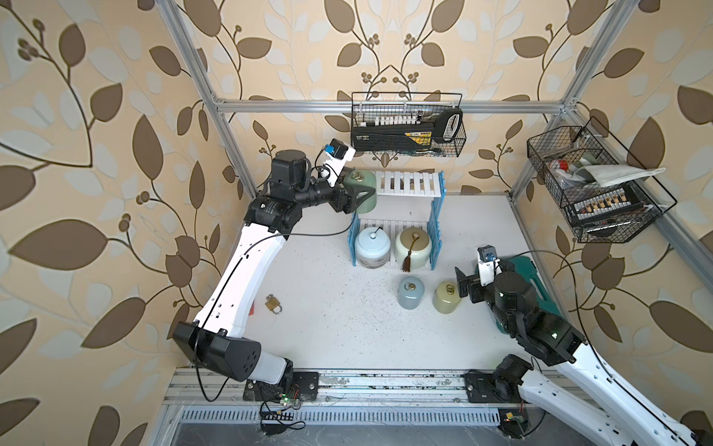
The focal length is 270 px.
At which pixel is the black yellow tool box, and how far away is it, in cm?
(384, 136), 84.3 cm
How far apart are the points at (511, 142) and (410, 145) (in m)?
0.46
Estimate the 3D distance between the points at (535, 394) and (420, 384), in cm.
28.4
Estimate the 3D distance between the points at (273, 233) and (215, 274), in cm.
67.7
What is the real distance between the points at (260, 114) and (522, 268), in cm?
106.2
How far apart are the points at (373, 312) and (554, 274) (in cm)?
69.2
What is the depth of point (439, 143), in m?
0.95
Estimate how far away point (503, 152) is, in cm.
109.7
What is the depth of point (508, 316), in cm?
53.4
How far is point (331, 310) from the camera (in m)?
0.90
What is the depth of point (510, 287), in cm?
51.6
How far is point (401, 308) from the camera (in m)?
0.90
